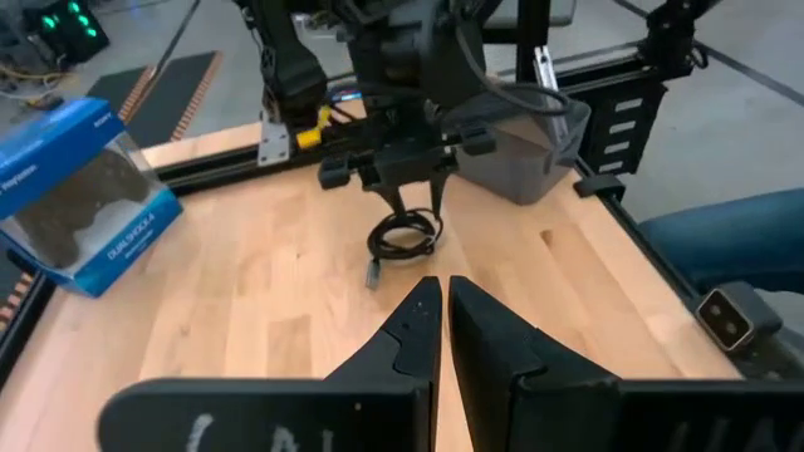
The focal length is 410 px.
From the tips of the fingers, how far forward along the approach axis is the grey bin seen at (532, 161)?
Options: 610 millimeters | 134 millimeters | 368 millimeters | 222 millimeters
368 millimeters
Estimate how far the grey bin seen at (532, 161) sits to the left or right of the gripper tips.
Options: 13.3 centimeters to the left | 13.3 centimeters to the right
13.3 centimeters to the right
